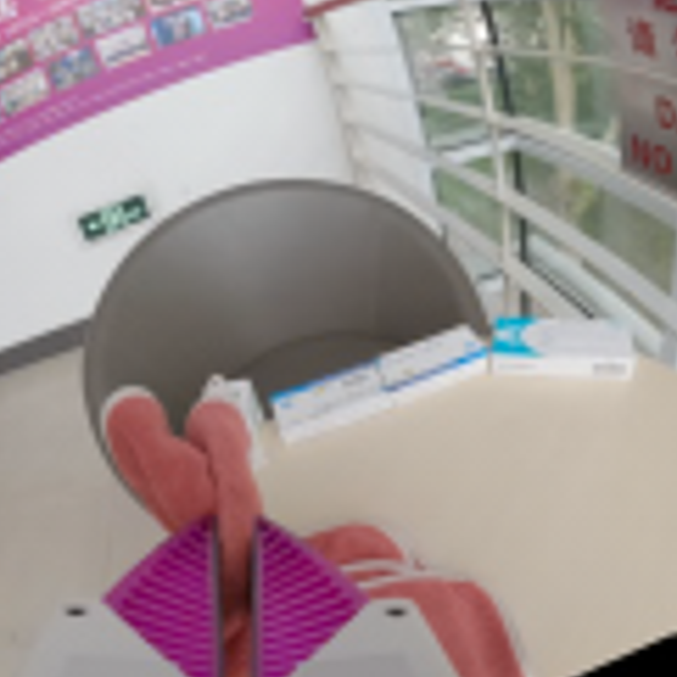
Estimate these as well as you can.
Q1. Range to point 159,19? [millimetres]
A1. About 1639 mm.

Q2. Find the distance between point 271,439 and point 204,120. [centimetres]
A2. About 188.5 cm.

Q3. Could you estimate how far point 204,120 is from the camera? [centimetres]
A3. About 194.8 cm.

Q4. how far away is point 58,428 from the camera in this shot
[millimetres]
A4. About 1798 mm.

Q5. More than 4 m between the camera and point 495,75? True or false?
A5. False.

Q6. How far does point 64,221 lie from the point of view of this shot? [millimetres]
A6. About 1994 mm.

